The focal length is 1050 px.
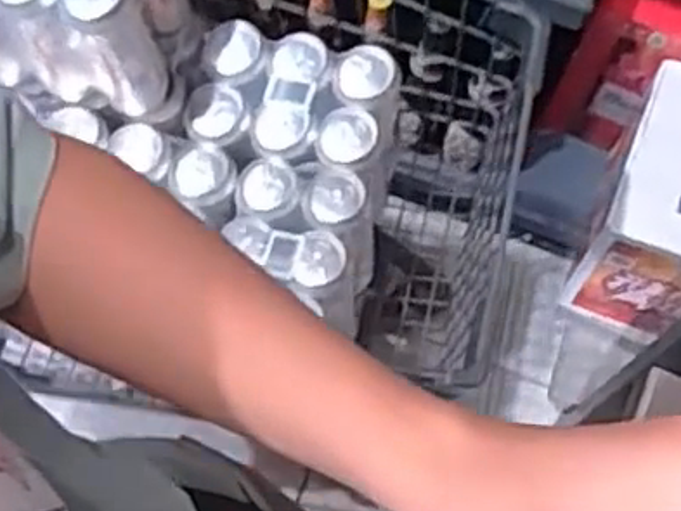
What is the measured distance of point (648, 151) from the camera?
4.413 feet

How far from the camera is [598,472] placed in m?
0.293

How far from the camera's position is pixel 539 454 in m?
0.304

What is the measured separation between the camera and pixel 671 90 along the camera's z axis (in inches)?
54.13

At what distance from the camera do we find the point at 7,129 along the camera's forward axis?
397mm

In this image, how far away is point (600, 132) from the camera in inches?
62.79

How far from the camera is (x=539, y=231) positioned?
162.9 cm

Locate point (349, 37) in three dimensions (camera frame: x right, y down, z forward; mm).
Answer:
(7, -214, 1067)

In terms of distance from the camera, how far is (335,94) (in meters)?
1.037

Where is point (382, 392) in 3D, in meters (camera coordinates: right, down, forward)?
(0.013, 0.044, 0.336)

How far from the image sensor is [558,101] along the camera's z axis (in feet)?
5.161

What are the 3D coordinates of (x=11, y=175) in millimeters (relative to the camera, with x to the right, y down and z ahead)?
(-122, -29, 389)

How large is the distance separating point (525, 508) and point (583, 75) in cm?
128.5
